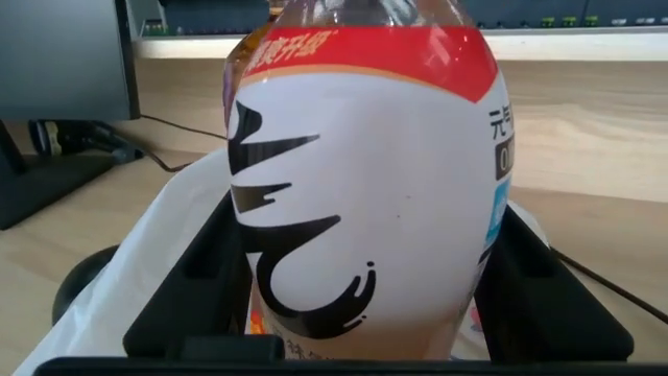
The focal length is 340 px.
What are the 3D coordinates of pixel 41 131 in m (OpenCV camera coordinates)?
(-0.439, -0.082, 0.513)

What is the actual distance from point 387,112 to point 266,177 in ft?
0.089

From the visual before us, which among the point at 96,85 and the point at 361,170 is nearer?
the point at 361,170

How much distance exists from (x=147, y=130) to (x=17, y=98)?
182 mm

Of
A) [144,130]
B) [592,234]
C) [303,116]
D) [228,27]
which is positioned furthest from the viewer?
[144,130]

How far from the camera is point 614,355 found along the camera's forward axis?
0.199 ft

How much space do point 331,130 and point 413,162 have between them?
0.65 inches

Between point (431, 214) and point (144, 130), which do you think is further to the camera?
point (144, 130)

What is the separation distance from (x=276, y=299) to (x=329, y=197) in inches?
1.24

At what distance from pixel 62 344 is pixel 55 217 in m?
0.315

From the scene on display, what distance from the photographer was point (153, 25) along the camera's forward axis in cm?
38.2

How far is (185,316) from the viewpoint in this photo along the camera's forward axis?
0.069 m

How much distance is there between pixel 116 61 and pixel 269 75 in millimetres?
353

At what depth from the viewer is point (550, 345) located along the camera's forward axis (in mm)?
62

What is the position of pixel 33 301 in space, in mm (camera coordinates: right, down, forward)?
(-238, 93, 271)

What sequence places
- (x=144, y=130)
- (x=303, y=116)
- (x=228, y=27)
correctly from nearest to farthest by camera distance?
(x=303, y=116), (x=228, y=27), (x=144, y=130)

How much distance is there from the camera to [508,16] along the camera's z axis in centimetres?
29.8

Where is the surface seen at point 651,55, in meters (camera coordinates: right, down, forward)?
(0.223, -0.090, 0.234)

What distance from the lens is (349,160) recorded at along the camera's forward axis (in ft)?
0.207

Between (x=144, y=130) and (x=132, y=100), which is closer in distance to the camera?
(x=132, y=100)

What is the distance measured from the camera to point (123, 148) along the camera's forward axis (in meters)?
0.508

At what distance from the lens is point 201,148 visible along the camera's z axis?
1.748ft

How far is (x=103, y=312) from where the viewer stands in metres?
0.152
